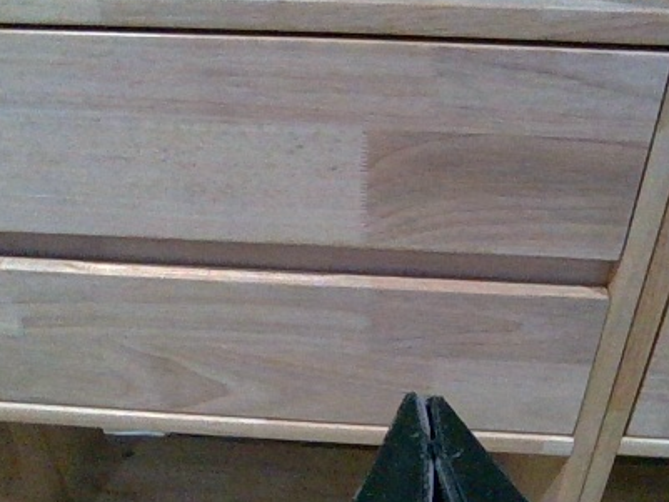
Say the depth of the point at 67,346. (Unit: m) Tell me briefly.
The z-distance from the camera to the point at 67,346 is 0.494 m.
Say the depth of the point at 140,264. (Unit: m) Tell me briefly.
The z-distance from the camera to the point at 140,264 is 0.465 m.
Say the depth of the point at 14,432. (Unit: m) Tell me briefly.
The z-distance from the camera to the point at 14,432 is 0.719 m.
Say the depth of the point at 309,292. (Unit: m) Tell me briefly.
The z-distance from the camera to the point at 309,292 is 0.447 m.
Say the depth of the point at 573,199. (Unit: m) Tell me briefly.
The z-distance from the camera to the point at 573,199 is 0.394 m.
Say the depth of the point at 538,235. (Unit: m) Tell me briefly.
The z-distance from the camera to the point at 538,235 is 0.408 m.
